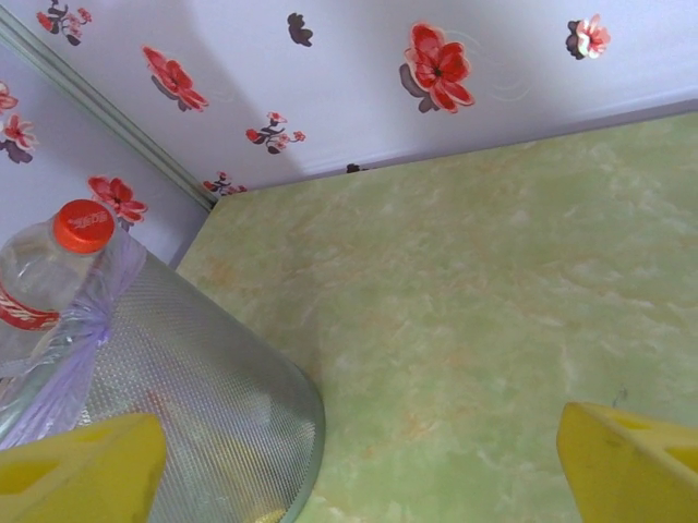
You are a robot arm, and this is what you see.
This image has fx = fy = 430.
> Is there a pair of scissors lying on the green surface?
No, there isn't.
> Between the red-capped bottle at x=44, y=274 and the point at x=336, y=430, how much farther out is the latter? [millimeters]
160 millimeters
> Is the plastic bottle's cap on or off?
It's on.
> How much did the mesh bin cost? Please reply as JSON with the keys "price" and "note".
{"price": null, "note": "The photo doesn't show what the bin cost."}
